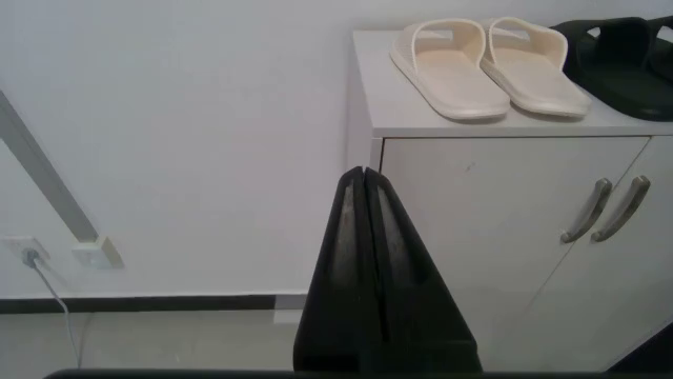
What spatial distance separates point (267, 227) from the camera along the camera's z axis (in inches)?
25.58

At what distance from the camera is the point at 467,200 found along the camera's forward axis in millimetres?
298

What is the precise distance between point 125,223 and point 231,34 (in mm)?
410

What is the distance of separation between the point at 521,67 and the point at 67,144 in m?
0.616

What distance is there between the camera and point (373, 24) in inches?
17.23

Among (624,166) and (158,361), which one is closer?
(624,166)

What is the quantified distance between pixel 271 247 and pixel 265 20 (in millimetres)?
417

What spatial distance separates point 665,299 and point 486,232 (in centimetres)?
32.1

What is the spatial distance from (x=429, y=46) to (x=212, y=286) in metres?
0.664

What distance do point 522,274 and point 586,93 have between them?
0.645 ft

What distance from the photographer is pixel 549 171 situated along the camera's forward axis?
284mm

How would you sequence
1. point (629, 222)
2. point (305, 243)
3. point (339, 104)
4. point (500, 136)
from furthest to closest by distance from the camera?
point (305, 243) → point (339, 104) → point (629, 222) → point (500, 136)

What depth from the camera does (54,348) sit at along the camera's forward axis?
750mm

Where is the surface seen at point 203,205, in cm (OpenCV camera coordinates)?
(-23.1, 2.1, 61.0)

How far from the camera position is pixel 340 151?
1.789ft

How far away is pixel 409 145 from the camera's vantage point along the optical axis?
0.255 meters

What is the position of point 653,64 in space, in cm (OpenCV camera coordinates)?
(29.2, -11.8, 31.1)

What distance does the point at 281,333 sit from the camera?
0.788 m

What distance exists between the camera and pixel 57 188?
568 mm

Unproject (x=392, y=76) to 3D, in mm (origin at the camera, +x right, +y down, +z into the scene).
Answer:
(53, -106, 311)

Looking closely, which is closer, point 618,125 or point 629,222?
point 618,125

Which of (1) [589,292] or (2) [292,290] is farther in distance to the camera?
(2) [292,290]

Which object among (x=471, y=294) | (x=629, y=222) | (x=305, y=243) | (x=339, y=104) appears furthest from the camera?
(x=305, y=243)
